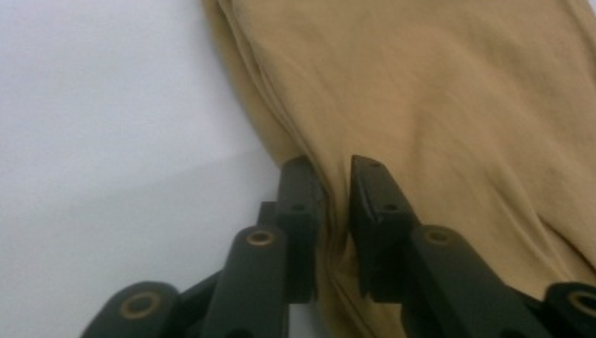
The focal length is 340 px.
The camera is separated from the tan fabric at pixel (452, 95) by 11.8 centimetres.
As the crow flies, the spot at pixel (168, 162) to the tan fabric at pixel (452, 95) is 9.8 centimetres.
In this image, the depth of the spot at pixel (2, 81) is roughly 9.9 centimetres.
